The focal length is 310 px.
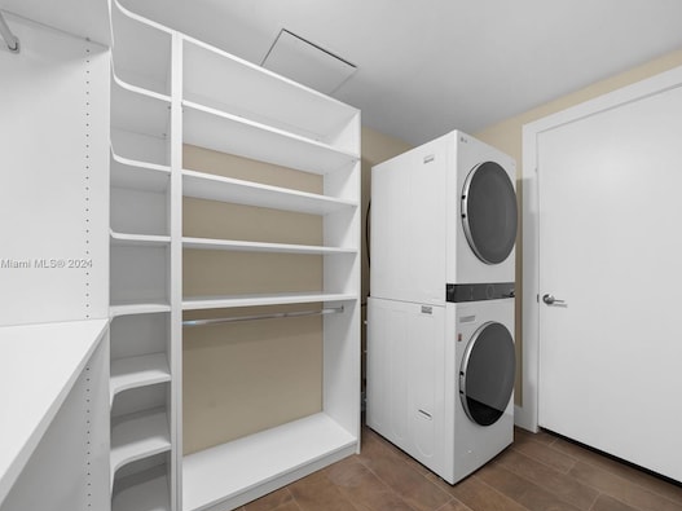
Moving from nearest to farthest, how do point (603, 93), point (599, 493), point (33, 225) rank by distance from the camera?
point (33, 225)
point (599, 493)
point (603, 93)

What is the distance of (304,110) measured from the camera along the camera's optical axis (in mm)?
1948

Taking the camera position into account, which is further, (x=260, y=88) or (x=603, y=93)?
(x=603, y=93)

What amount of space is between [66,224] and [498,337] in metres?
2.11

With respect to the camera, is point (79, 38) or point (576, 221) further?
point (576, 221)

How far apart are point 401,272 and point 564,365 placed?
1.34 metres

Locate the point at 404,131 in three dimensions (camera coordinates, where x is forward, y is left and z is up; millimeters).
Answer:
(2731, -552, 1075)

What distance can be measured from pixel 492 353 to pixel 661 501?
3.43ft

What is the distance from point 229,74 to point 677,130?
244cm

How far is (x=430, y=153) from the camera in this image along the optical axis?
5.99 feet

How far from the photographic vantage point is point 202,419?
1805 mm

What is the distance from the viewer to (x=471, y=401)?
1.69 meters

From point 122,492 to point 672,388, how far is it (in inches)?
115

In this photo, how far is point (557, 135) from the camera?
2.22 m

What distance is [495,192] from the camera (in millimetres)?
1872

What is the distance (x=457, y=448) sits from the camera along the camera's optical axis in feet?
5.43

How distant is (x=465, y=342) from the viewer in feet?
5.60

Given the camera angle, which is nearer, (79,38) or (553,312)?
(79,38)

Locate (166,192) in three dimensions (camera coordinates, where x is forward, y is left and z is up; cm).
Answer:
(161, 90, 32)

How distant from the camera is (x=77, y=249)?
0.93 meters

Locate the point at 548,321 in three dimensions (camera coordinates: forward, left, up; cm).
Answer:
(222, -149, -48)

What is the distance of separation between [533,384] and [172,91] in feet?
9.44

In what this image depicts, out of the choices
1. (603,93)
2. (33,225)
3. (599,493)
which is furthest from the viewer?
(603,93)
